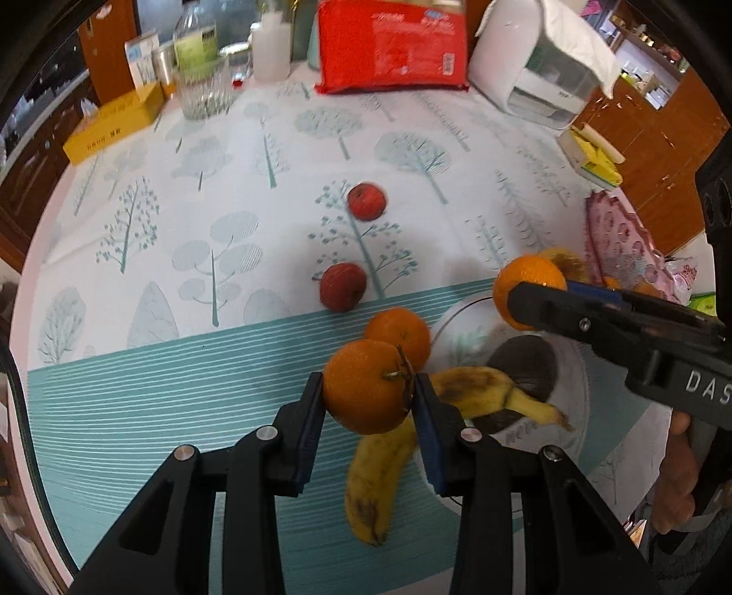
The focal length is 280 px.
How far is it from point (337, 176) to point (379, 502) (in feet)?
0.90

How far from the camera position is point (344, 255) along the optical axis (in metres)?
0.22

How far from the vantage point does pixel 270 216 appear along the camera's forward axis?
0.746 feet

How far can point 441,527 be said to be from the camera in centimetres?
15.8

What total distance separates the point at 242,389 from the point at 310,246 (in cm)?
12.3

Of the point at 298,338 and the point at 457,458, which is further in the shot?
the point at 298,338

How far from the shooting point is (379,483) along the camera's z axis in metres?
0.14

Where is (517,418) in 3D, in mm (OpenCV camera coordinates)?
(102, 72, 157)

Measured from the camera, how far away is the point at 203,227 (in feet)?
0.70

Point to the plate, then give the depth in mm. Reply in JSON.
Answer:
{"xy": [462, 320], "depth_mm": 220}

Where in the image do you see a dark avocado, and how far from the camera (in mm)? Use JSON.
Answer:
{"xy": [525, 366], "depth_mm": 162}

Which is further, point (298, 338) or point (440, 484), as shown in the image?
point (298, 338)

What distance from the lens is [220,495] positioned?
0.464 ft

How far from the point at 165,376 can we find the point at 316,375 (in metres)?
0.14

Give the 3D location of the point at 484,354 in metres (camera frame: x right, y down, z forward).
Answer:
(0.097, 0.036, 0.212)

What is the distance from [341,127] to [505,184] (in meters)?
0.22

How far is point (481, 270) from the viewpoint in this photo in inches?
9.51

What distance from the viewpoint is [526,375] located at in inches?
6.27

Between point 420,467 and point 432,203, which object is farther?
point 432,203
